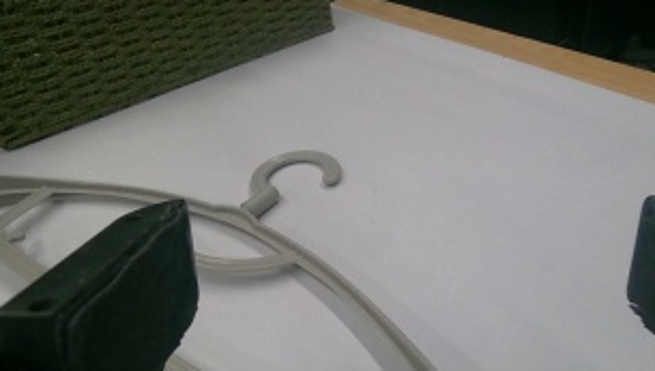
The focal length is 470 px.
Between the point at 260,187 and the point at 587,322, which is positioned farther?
the point at 260,187

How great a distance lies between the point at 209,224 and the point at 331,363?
0.455ft

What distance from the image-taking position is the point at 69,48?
1.442ft

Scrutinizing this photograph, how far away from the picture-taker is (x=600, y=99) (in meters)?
0.371

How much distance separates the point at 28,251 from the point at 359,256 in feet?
0.724

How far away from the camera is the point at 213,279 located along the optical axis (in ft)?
0.905

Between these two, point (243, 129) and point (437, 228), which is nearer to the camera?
point (437, 228)

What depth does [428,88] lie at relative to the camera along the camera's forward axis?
429 mm

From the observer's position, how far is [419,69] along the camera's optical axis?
1.528ft

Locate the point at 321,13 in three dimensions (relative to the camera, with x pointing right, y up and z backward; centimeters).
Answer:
(-0.7, 21.0, -57.3)

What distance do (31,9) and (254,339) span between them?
1.159 feet

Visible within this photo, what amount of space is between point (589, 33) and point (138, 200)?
63.66 inches

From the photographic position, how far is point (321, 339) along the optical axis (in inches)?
9.08

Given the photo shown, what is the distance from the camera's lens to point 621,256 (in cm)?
23.9

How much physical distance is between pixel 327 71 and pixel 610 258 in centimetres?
33.6

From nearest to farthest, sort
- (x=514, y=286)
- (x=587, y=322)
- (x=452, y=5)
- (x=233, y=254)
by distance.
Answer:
(x=587, y=322) < (x=514, y=286) < (x=233, y=254) < (x=452, y=5)

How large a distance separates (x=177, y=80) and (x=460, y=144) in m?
0.312

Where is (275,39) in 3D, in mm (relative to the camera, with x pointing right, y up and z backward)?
(-58, 170, -551)

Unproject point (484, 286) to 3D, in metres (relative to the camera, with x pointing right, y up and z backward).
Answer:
(0.083, -0.053, -0.239)

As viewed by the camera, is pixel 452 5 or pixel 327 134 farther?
pixel 452 5

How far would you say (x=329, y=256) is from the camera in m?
0.277

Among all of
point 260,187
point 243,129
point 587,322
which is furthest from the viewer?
point 243,129

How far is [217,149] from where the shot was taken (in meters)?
0.395
